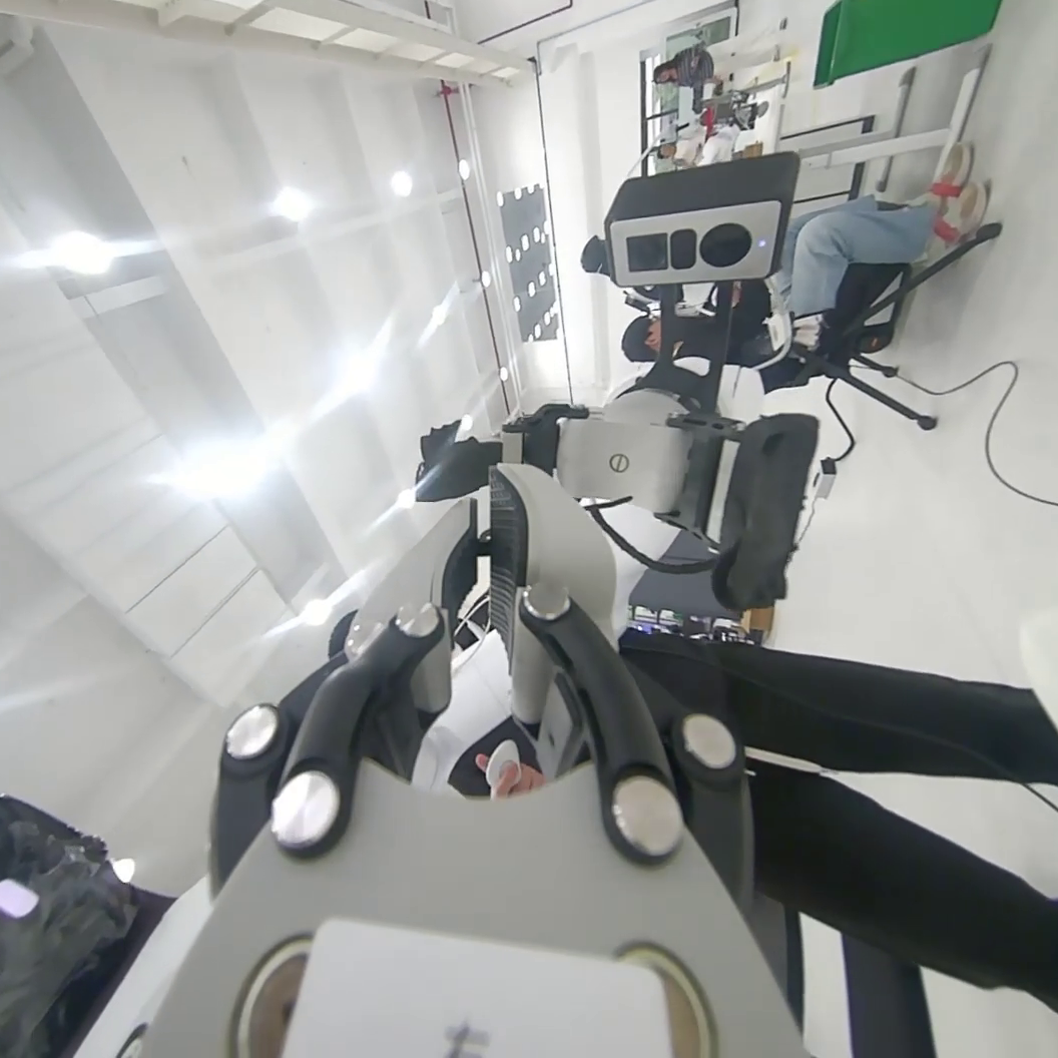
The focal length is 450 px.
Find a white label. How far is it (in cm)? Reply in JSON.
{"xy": [382, 990], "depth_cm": 4.4}
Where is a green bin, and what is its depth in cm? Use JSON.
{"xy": [863, 34], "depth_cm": 154.9}
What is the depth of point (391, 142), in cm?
521.8
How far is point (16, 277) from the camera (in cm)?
326.9
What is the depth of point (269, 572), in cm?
473.9
